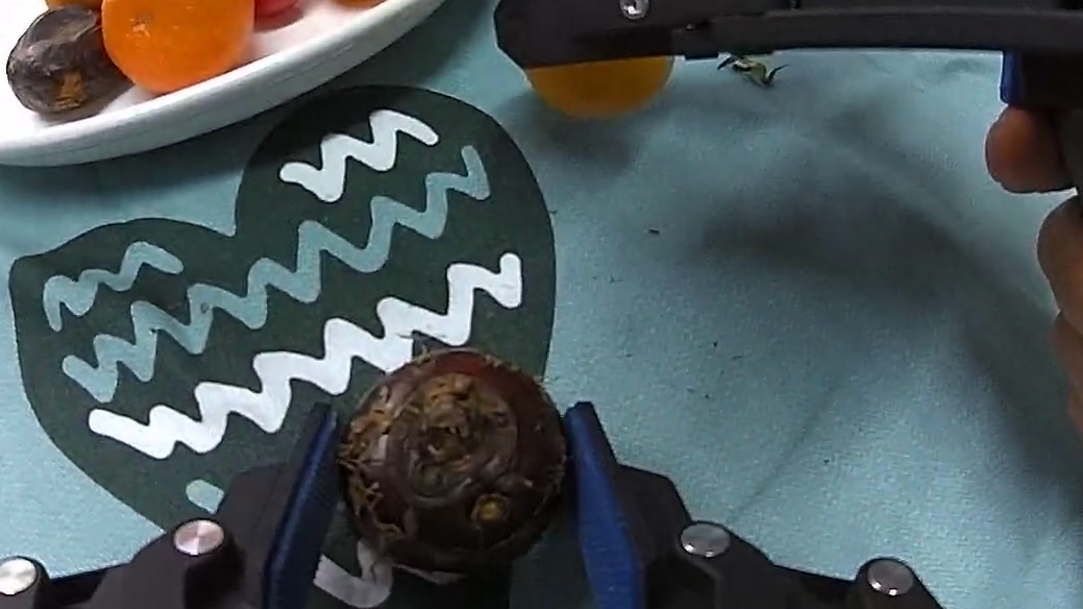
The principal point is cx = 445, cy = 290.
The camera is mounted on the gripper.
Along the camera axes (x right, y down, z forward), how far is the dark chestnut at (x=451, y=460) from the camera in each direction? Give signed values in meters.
(0.000, 0.035, 0.106)
